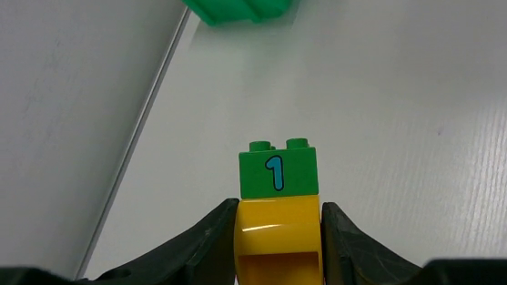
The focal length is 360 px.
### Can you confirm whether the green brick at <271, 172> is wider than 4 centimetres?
Nope

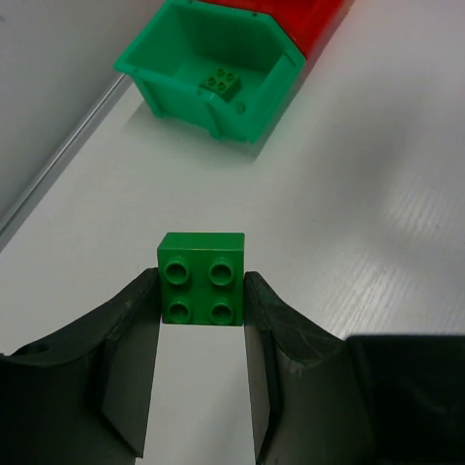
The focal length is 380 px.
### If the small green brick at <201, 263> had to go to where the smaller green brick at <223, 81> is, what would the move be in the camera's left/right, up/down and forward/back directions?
Right by 1.4 centimetres; up by 19.5 centimetres; forward by 31.7 centimetres

